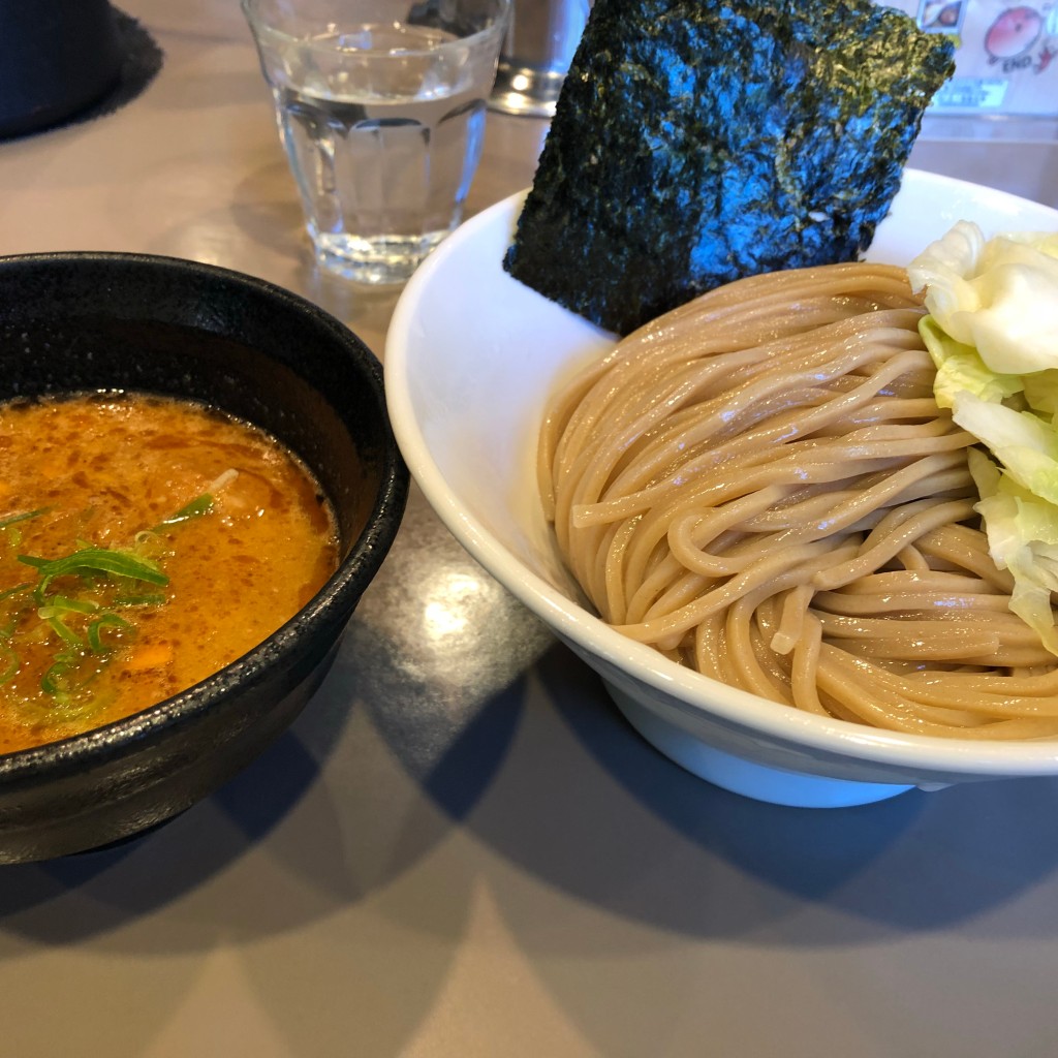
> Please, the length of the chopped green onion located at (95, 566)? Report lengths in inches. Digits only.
1.5
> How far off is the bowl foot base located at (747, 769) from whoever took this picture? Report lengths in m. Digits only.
0.356
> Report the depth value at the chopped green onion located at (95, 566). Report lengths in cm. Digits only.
34.6
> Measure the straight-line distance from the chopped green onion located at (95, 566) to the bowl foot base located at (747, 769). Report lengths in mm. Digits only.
170
